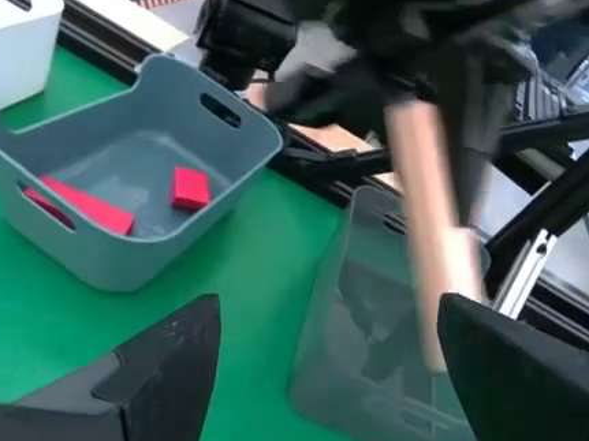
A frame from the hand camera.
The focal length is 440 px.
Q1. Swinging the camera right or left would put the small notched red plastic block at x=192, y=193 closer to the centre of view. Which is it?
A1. left

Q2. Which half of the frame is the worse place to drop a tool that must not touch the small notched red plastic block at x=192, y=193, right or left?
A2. left

